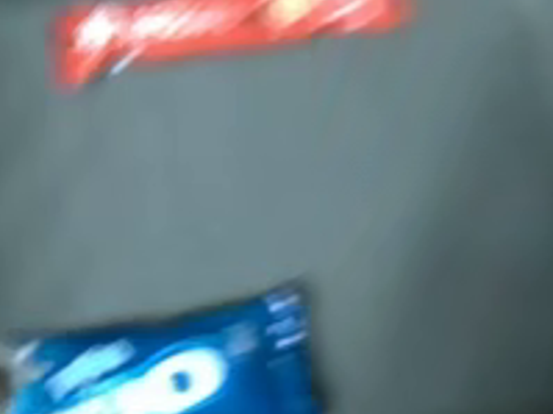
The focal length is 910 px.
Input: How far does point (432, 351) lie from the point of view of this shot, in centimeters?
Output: 39.6 cm.
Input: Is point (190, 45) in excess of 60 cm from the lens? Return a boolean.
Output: False
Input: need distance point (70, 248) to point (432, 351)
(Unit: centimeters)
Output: 16.2 cm.
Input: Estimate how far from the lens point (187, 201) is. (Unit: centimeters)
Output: 39.3 cm.
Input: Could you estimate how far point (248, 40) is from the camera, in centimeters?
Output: 40.1 cm.
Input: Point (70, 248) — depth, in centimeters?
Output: 38.7 cm.
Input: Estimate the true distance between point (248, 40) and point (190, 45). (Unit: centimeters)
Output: 2.6 cm.
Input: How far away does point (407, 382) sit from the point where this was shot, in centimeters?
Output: 39.3 cm.
